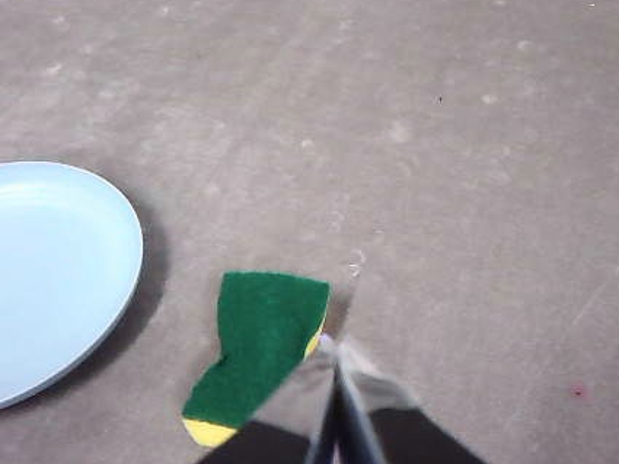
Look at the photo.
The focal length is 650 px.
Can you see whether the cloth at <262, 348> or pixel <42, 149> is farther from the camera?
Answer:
pixel <42, 149>
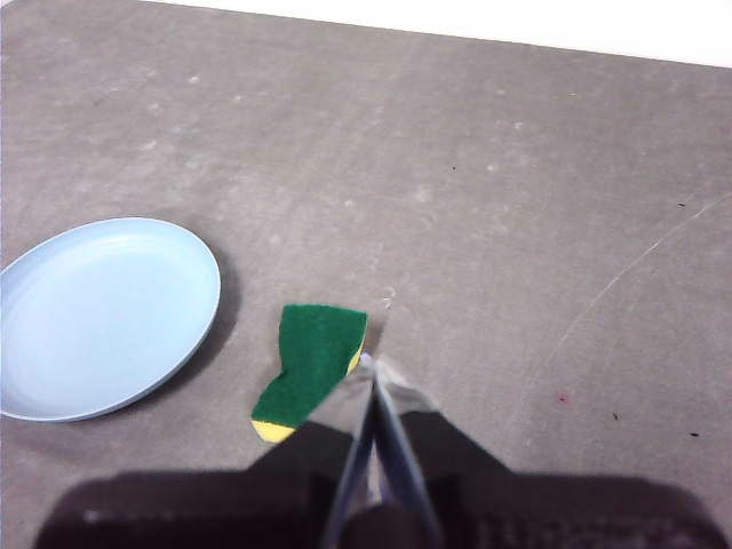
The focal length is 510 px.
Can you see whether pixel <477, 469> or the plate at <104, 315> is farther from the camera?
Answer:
plate at <104, 315>
